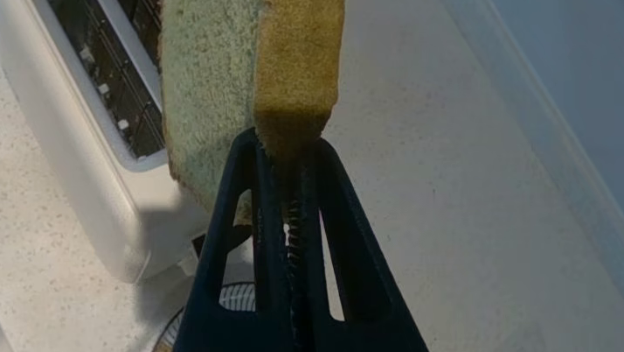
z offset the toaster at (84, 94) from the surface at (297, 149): 230 millimeters
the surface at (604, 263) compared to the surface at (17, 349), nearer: the surface at (17, 349)
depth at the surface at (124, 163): 335 millimeters
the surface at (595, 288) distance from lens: 699 millimeters
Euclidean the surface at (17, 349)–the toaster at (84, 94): 230 millimeters
